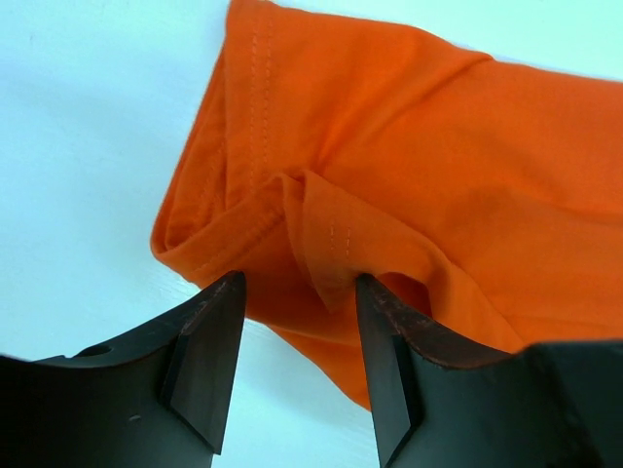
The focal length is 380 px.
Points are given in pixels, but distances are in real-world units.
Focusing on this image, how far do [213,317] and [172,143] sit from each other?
108mm

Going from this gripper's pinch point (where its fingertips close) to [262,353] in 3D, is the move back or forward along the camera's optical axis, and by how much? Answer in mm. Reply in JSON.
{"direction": "forward", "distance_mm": 41}

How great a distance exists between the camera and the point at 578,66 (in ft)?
0.53

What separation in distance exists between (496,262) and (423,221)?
0.04m

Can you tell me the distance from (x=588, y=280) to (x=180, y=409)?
173 mm

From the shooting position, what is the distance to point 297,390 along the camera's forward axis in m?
0.19

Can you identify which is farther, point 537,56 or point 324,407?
point 324,407

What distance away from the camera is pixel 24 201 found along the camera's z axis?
0.19 metres

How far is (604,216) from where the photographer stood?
162 mm

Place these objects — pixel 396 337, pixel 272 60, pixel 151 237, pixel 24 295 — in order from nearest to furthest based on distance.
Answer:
pixel 396 337, pixel 272 60, pixel 151 237, pixel 24 295

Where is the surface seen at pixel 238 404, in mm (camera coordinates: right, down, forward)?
(-39, 85, 196)

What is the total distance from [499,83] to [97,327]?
8.84 inches

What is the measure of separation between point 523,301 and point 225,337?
0.13 metres

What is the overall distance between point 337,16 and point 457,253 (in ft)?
0.37

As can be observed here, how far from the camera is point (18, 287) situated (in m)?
0.20

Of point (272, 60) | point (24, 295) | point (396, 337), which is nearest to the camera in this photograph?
point (396, 337)

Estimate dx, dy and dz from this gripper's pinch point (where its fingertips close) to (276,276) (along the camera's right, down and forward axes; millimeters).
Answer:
(-10, 0, 14)

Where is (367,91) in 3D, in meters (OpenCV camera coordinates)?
(0.023, -0.064, 0.163)

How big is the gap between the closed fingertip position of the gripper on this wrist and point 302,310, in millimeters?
24

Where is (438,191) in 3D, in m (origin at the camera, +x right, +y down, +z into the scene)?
(0.054, -0.021, 0.167)

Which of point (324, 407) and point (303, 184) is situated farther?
point (324, 407)

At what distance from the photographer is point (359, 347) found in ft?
0.58

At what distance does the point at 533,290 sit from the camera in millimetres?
167

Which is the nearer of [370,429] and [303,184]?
[303,184]

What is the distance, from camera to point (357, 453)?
194 mm

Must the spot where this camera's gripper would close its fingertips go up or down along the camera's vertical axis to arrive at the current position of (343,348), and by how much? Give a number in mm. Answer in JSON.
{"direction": "down", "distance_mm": 35}

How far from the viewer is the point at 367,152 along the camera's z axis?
0.549 feet
